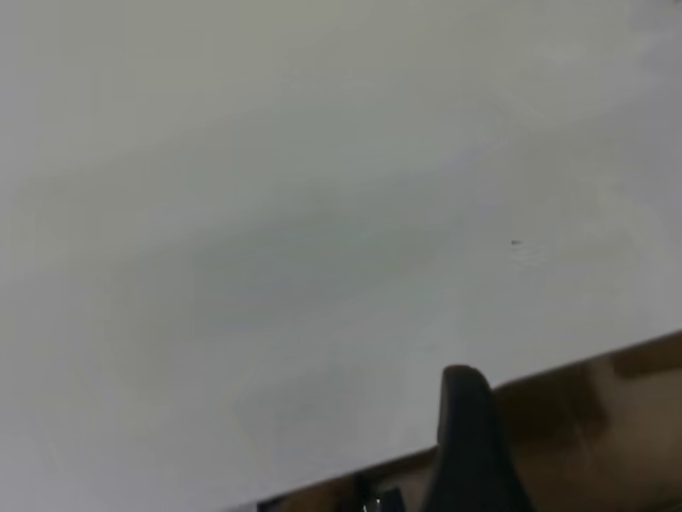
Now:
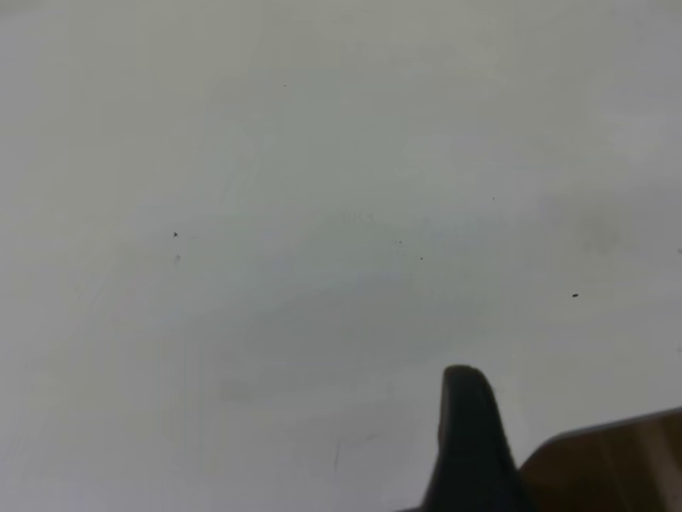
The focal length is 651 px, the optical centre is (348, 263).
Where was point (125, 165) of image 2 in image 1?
[25, 128]
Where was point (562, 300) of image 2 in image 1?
[499, 249]
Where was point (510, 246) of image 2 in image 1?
[447, 196]
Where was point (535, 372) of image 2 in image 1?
[475, 325]
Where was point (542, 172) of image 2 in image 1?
[476, 114]
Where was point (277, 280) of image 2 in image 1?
[206, 246]
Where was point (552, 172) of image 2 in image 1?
[486, 113]
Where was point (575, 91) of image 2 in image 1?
[507, 22]
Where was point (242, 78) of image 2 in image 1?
[148, 20]
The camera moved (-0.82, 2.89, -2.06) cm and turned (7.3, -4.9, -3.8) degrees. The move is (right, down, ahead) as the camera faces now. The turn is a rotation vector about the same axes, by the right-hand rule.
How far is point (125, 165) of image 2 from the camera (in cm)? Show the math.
In image 1: (25, 128)
Lens distortion: small
Corrected for the turn = (25, 128) rotated by (-7.3, 4.9, 3.8) degrees = (103, 198)
Disparity in y = 198 - 165 = 33 px
Pixels from centre = 198 - 263 = -65 px
Depth = (focal length * move down - pixels from centre * move ahead) / disparity = (651 * 2.89 - (-65) * (-2.06)) / 33 = (1881.39 - 133.9) / 33 = 1747.49 / 33 = 53.0 cm
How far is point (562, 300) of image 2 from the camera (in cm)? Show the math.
In image 1: (499, 249)
Lens distortion: small
Corrected for the turn = (499, 249) rotated by (-7.3, 4.9, 3.8) degrees = (558, 345)
Disparity in y = 345 - 300 = 45 px
Pixels from centre = 345 - 263 = 82 px
Depth = (focal length * move down - pixels from centre * move ahead) / disparity = (651 * 2.89 - 82 * (-2.06)) / 45 = (1881.39 - (-168.92)) / 45 = 2050.31 / 45 = 45.6 cm
